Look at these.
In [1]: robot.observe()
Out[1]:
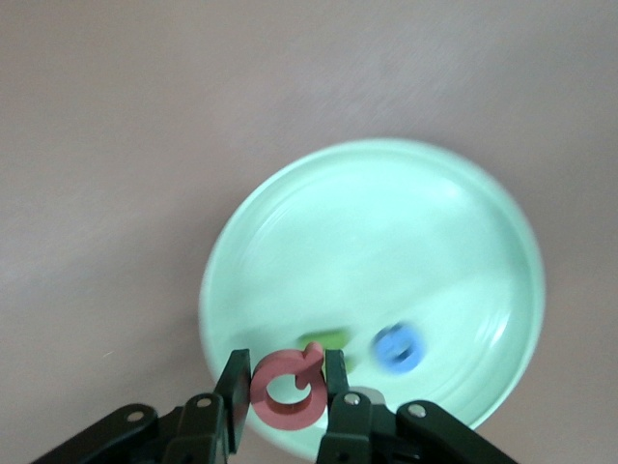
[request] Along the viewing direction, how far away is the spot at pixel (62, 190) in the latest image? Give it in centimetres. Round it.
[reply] 23 centimeters
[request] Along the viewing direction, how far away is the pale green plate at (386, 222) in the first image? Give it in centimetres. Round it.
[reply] 23 centimeters
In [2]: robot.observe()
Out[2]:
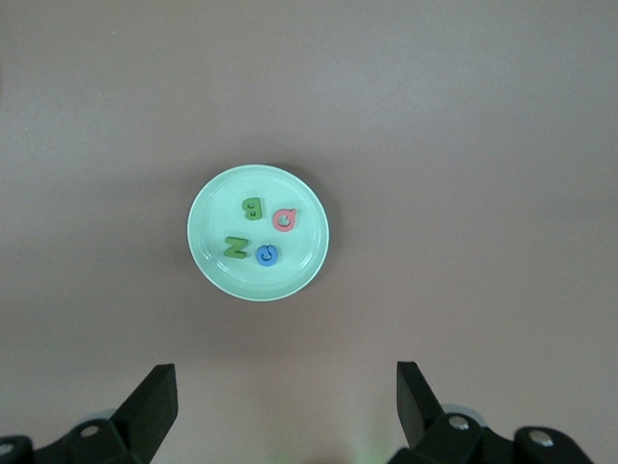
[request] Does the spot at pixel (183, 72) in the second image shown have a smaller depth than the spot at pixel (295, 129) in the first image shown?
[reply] no
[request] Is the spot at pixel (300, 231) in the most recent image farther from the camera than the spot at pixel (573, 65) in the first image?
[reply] yes
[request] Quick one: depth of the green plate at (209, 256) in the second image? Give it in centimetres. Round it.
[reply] 55 centimeters
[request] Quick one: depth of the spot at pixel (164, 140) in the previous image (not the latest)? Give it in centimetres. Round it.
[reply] 22 centimeters
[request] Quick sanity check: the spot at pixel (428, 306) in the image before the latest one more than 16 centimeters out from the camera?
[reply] yes
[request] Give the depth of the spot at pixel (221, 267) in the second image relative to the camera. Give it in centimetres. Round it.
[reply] 56 centimeters
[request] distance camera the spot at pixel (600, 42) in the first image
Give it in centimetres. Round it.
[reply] 22 centimeters
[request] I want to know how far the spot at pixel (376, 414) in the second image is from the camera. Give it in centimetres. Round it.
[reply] 63 centimeters
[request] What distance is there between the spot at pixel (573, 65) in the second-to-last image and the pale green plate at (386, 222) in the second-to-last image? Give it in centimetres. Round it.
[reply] 14 centimeters
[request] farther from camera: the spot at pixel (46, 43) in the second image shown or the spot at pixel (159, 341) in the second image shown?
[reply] the spot at pixel (159, 341) in the second image shown
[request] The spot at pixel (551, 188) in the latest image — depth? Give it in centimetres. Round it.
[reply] 51 centimeters
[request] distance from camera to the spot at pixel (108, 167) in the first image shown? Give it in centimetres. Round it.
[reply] 23 centimeters
